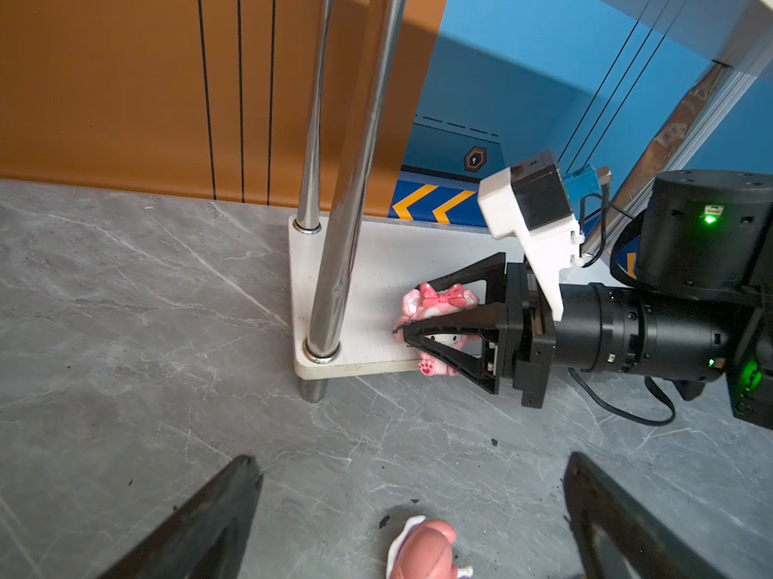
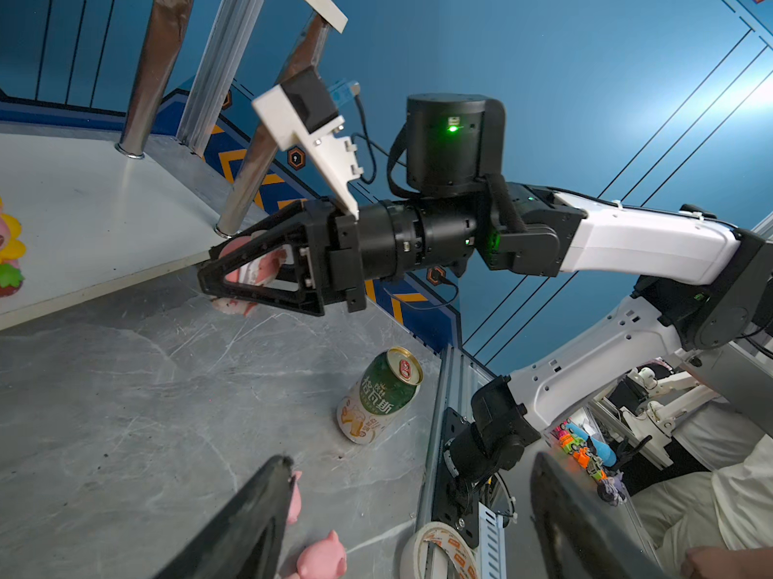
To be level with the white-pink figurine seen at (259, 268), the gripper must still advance 15.0 centimetres.
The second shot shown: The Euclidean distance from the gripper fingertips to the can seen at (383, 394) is 29.0 centimetres.
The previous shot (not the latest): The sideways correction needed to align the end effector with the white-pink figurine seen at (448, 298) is 3.3 centimetres to the right.
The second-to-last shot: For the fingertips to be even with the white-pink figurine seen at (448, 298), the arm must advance 16.9 centimetres.
